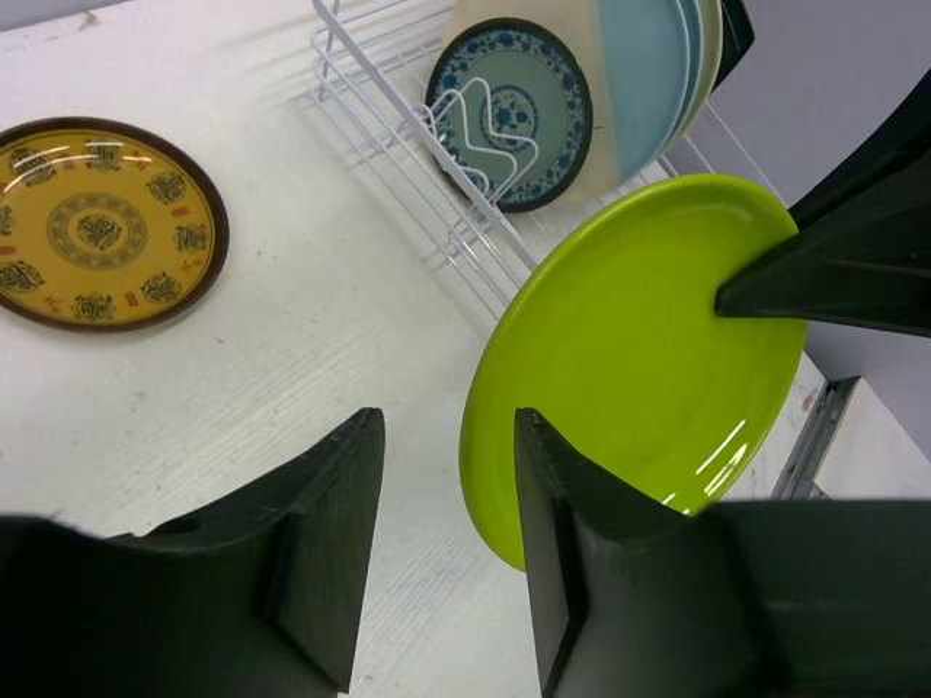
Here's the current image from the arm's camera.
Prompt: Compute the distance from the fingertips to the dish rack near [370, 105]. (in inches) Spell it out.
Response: Seventeen inches.

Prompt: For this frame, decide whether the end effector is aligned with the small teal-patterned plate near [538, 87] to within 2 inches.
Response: No.

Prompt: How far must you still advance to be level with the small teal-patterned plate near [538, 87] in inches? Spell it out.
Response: Fourteen inches.

